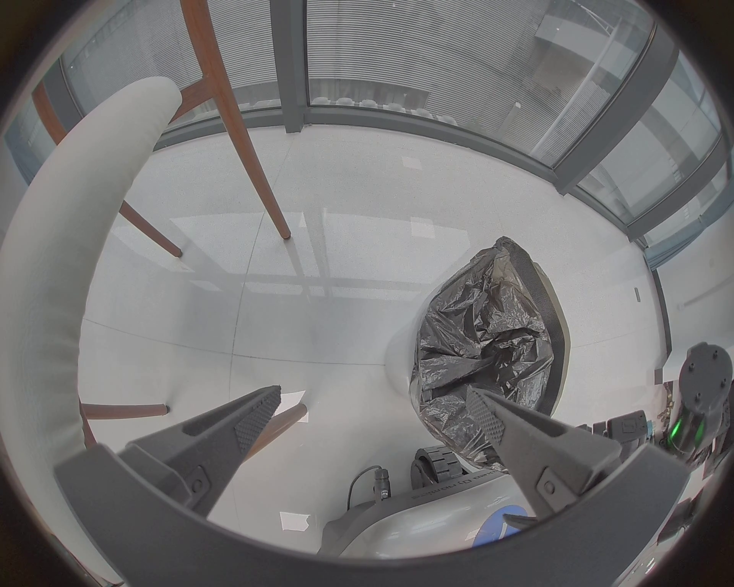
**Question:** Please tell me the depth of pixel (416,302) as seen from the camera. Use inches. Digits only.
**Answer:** 18.8

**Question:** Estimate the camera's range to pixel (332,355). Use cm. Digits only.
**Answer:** 42.1

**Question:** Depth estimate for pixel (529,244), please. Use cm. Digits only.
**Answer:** 60.3

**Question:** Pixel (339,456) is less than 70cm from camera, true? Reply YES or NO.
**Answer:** YES

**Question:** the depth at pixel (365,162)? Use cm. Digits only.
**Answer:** 62.0

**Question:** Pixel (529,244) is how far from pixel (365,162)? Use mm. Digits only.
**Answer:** 675

